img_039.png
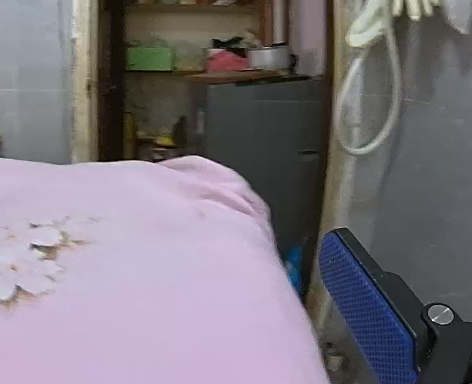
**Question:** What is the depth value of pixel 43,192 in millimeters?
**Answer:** 521

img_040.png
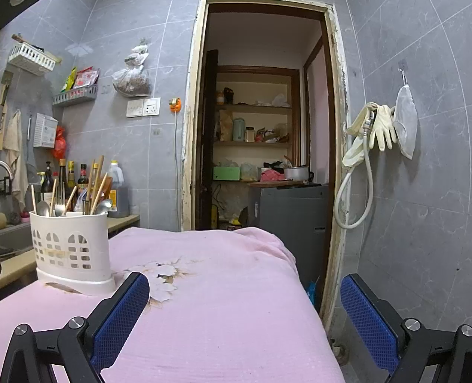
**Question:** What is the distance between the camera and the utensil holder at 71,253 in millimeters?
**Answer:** 286

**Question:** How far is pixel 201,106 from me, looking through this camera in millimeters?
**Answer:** 1149

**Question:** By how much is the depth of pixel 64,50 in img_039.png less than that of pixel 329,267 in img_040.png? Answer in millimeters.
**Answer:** 201

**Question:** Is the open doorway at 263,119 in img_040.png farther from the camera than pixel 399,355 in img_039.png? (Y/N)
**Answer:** Y

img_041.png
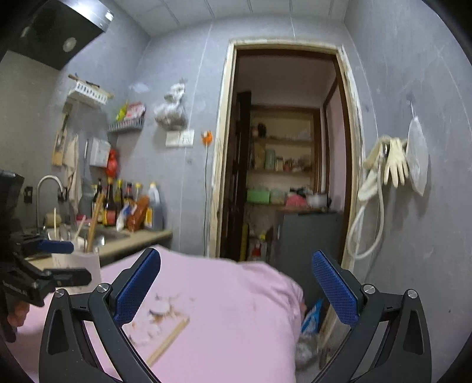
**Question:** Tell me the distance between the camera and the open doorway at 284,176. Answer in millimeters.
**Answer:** 2118

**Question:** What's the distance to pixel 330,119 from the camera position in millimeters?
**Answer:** 1589

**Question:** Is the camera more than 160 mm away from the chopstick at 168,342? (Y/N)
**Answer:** Y

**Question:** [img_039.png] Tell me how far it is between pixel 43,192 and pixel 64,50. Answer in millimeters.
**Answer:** 518

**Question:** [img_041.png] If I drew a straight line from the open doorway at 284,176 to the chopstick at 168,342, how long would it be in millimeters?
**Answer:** 2089

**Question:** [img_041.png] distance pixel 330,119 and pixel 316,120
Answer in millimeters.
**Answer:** 324

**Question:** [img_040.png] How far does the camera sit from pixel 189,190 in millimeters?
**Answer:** 1015

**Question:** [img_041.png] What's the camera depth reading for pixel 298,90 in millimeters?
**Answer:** 1863

